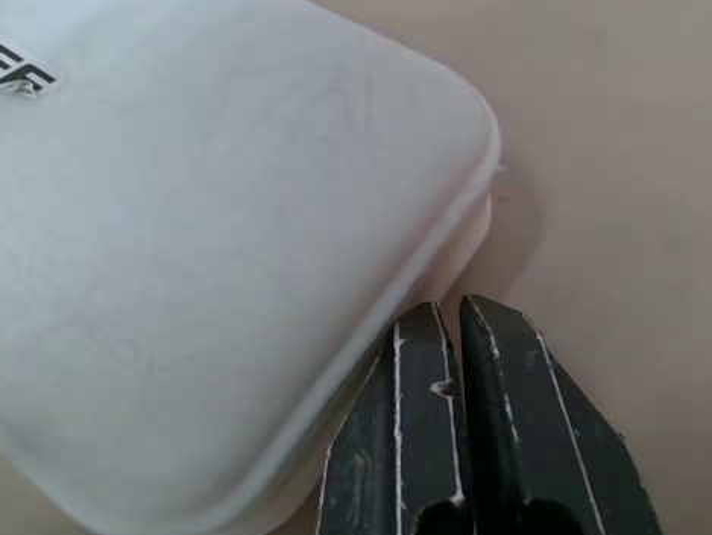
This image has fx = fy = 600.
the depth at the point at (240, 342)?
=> About 3.2 inches.
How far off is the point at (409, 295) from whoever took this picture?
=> About 3.5 inches.
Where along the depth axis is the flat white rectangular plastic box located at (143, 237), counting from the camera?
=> About 3.6 inches.
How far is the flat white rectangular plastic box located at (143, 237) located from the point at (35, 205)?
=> About 0.8 inches.
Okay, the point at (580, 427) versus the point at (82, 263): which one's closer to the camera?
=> The point at (580, 427).
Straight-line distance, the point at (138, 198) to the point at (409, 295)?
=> About 1.7 inches.
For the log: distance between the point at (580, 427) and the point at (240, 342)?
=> About 1.7 inches.
